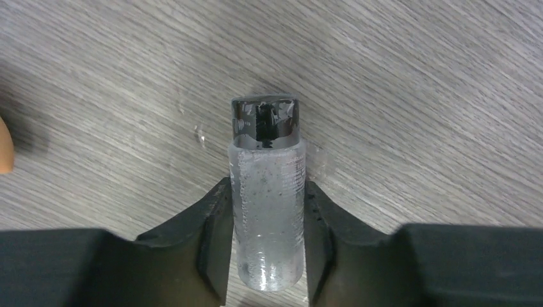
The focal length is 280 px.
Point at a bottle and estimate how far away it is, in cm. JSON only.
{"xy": [266, 148], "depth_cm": 11.1}
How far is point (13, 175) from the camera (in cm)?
14.6
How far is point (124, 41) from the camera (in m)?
0.128
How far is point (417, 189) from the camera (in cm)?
15.3
